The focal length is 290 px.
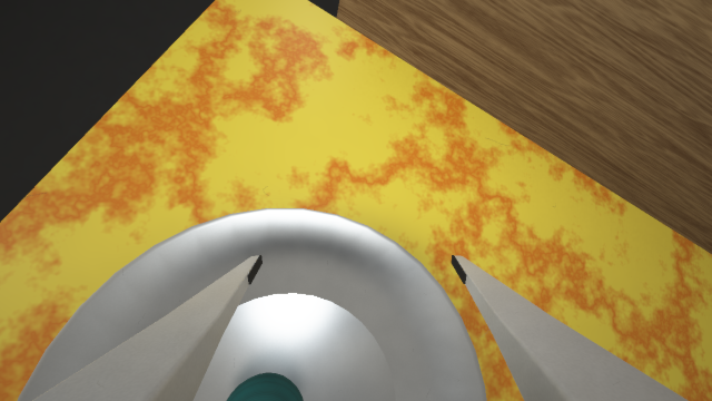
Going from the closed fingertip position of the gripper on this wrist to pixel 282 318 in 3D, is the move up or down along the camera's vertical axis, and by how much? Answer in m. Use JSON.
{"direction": "down", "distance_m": 0.043}

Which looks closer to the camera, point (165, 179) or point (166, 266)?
point (166, 266)

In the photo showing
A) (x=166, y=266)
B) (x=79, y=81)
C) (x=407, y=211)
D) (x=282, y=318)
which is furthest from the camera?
(x=79, y=81)

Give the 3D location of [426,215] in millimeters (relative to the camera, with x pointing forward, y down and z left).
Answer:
(221, 11, -53)

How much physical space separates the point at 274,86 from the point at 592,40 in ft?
1.403

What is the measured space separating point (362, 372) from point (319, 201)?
113mm

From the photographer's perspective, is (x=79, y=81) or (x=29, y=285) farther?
(x=79, y=81)

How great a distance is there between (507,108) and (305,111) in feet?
1.533

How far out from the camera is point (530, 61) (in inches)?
17.71

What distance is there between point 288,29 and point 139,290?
208 mm

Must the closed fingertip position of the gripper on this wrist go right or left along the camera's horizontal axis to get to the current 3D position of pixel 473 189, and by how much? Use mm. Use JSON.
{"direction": "right", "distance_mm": 94}

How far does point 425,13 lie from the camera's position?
0.464m

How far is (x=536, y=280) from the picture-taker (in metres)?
0.228

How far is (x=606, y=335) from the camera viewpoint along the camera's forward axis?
23.0 cm

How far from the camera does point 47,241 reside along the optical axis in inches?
6.61

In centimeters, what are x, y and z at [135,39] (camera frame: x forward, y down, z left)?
(104.0, -57.0, 78.4)

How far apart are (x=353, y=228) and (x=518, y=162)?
0.538 feet

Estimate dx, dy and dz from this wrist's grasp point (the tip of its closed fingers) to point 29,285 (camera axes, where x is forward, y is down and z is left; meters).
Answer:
(0.013, 0.017, 0.180)

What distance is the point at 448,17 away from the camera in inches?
17.74

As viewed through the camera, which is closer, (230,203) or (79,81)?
(230,203)

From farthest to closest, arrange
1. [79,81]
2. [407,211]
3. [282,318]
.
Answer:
[79,81] > [407,211] > [282,318]

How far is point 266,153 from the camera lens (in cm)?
20.6

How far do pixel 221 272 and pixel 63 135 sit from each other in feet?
3.782

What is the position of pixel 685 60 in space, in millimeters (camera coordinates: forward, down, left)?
(358, -171, -403)

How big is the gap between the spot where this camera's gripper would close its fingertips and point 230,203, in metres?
0.099

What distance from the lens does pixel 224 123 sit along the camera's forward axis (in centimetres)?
20.5

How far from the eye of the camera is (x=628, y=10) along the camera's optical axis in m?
0.344
